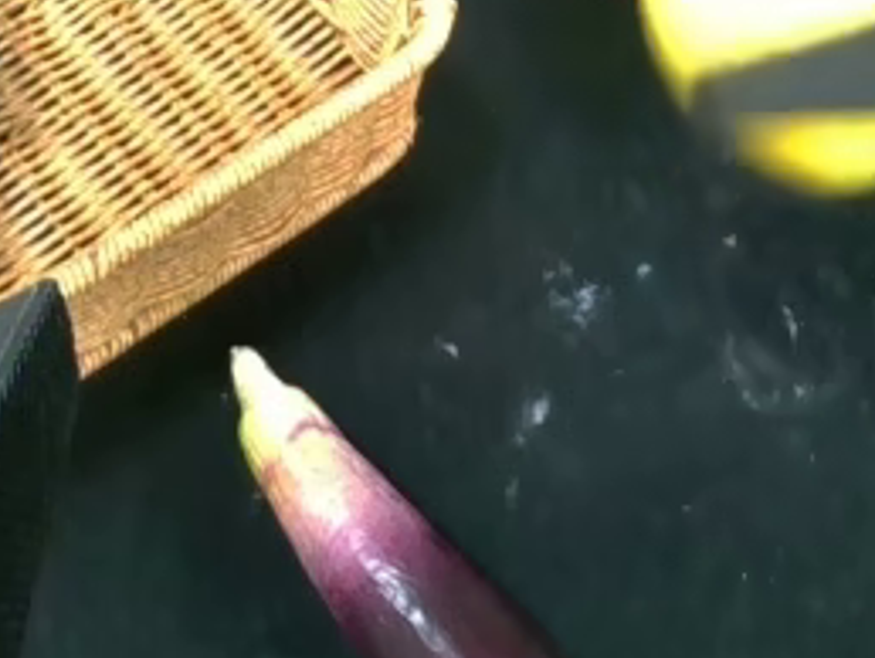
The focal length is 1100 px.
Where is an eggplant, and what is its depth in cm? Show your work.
Position in the image: (429, 618)
Opposite edges: (355, 643), (461, 558)
Span in pixels = √((461 - 355)² + (643 - 558)²) = 136 px
Actual span ≈ 3.8 cm
Depth = focal length × actual span / span in pixels = 1100 × 3.8 / 136 = 30.7 cm
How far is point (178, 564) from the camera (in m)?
0.331
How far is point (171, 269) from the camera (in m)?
0.325
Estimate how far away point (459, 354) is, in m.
0.369
